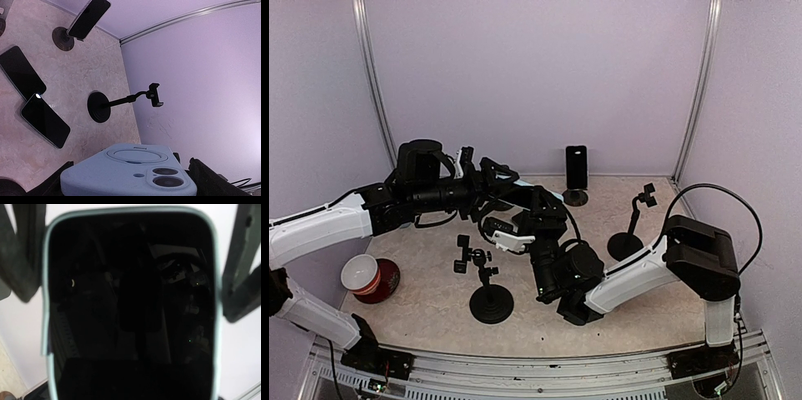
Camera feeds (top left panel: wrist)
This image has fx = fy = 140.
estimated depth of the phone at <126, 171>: 8.1 centimeters
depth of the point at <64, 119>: 37.2 centimeters
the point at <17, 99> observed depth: 26.0 centimeters
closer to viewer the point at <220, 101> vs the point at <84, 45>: the point at <84, 45>
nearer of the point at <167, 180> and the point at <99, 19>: the point at <167, 180>
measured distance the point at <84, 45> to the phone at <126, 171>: 53.3 centimeters
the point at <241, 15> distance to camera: 53.5 centimeters
